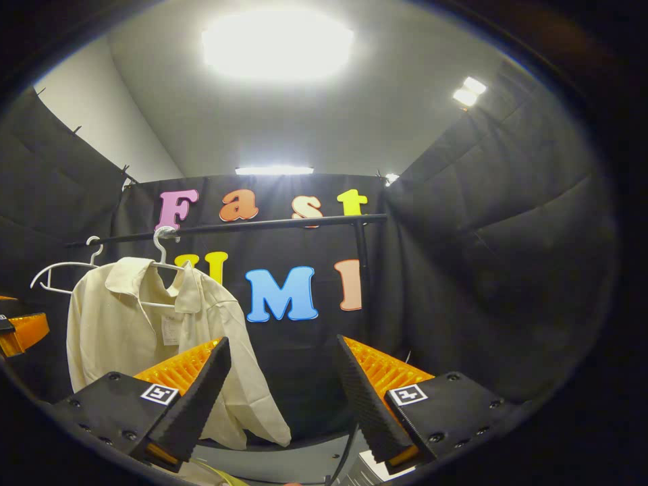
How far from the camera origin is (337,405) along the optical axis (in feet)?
2.755

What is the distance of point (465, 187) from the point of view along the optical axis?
0.668 meters

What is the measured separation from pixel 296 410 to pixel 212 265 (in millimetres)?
981

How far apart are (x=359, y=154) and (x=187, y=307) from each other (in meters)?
2.590

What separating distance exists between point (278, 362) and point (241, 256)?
62.9 centimetres

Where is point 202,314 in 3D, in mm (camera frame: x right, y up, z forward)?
(-254, -174, 385)

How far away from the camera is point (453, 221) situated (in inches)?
29.69

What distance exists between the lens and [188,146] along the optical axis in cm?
189.1

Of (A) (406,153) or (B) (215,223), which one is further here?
(A) (406,153)

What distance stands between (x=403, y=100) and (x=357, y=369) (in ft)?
7.937

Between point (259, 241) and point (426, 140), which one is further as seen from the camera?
point (426, 140)

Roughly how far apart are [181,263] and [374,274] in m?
1.027

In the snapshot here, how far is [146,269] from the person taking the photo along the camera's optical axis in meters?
0.319

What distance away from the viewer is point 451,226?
76.5 cm

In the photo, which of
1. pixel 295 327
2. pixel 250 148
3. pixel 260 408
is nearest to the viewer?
pixel 260 408

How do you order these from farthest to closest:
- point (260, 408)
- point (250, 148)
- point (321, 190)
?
point (250, 148)
point (321, 190)
point (260, 408)

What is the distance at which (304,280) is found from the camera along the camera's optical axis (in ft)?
3.407

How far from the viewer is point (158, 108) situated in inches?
48.83

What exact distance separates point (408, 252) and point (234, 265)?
903mm

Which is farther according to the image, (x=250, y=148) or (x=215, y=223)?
(x=250, y=148)

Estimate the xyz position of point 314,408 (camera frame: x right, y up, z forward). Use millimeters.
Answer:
(8, -968, 809)

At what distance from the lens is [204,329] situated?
379 mm

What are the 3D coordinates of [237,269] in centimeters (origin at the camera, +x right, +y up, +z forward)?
(-42.0, -15.0, 99.5)
